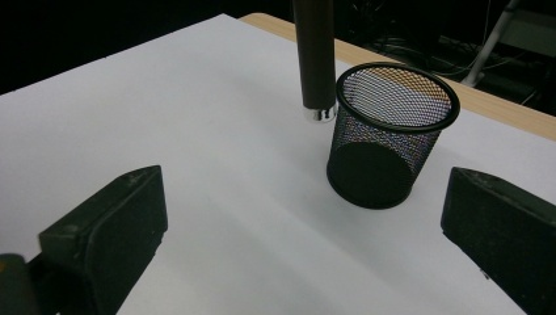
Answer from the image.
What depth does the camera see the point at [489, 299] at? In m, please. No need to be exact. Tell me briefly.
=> Along the camera's viewing axis, the point at [489, 299] is 0.20 m out.
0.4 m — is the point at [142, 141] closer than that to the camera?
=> Yes
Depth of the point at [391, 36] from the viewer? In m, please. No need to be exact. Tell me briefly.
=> The distance from the camera to the point at [391, 36] is 1.87 m.
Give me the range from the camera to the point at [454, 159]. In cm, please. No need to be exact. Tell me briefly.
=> The range from the camera to the point at [454, 159] is 30 cm.
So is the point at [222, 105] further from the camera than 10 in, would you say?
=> Yes
